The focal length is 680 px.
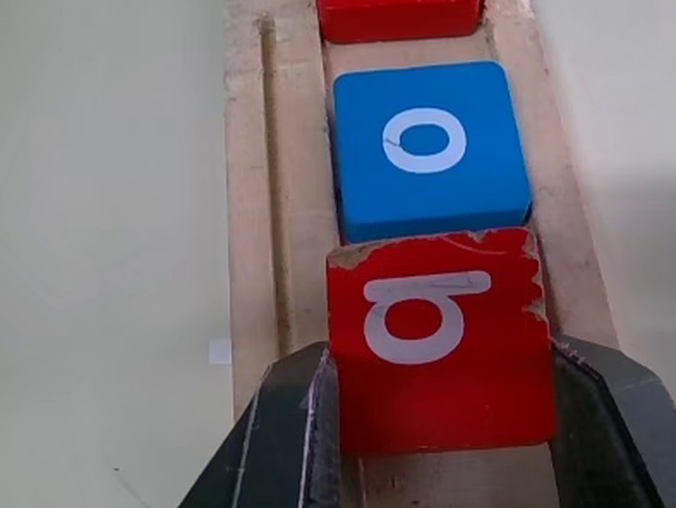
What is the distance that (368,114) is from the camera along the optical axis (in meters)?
0.12

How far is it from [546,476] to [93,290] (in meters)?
0.08

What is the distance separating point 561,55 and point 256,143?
6.5cm

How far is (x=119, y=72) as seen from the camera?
14.6 cm

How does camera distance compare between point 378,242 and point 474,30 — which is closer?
point 378,242

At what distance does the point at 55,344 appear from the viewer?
12.0cm

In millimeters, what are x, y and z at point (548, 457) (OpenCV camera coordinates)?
(32, 31, 99)

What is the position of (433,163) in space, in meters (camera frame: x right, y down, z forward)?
(0.016, -0.015, 0.115)

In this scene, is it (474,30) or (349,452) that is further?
(474,30)

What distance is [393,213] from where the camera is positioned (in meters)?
0.11

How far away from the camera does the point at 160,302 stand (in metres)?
0.12

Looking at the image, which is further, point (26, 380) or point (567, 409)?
point (26, 380)

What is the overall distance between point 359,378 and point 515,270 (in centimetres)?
2.7

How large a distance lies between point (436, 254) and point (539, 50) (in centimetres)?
5.7

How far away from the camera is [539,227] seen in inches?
4.54

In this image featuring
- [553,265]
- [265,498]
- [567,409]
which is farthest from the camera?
[553,265]

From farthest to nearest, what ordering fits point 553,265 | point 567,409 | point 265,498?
point 553,265, point 567,409, point 265,498

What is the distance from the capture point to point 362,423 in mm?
91

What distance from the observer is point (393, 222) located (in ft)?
0.37

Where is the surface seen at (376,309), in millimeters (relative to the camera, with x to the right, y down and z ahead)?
(6, 8, 97)

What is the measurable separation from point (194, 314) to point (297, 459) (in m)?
0.06

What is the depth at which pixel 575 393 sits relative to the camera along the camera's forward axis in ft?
0.27

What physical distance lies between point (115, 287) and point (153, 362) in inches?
0.65
